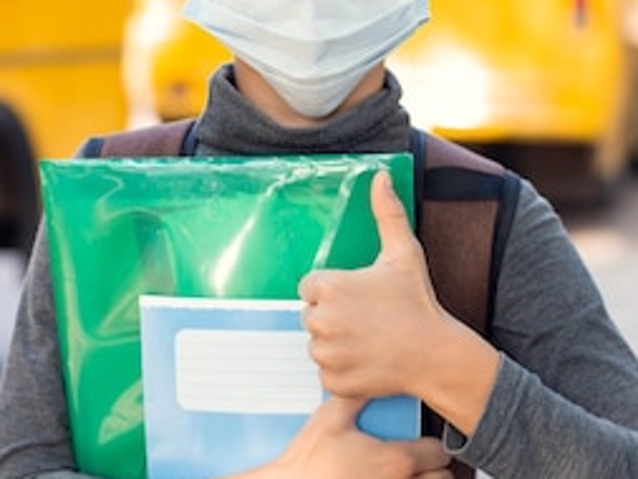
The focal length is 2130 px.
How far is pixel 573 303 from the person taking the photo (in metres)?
1.92

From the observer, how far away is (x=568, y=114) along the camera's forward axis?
40.2 feet

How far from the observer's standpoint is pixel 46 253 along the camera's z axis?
189cm

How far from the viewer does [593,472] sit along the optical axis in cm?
178

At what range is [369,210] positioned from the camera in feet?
5.74

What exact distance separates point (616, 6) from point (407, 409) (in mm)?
11283

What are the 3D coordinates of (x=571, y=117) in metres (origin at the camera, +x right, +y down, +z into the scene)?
(1.44, -0.70, 12.24)

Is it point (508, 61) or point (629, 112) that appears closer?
point (508, 61)

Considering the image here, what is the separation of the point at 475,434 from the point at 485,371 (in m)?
0.05

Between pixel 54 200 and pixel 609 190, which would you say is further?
pixel 609 190

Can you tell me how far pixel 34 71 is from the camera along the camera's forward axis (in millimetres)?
7597

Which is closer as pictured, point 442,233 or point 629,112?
point 442,233

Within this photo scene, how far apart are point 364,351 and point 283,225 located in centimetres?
13

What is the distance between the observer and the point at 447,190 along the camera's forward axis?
191 centimetres

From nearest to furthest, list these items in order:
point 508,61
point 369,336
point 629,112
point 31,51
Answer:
point 369,336 → point 31,51 → point 508,61 → point 629,112

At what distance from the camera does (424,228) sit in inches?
75.0

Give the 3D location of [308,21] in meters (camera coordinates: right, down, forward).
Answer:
(-0.01, -0.20, 1.92)

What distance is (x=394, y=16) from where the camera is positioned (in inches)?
77.9

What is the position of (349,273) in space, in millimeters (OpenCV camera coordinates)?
(24, 27, 1696)

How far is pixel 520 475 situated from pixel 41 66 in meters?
6.06

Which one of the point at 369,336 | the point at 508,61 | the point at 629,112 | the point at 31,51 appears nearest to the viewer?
the point at 369,336

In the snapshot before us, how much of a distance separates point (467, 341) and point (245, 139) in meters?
0.35

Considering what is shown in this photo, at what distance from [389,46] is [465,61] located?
1049cm
